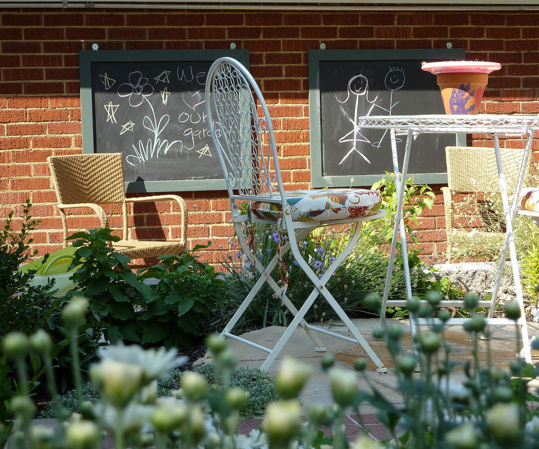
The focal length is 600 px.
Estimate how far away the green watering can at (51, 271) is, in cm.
271.5
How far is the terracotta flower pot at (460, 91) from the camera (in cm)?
250.8
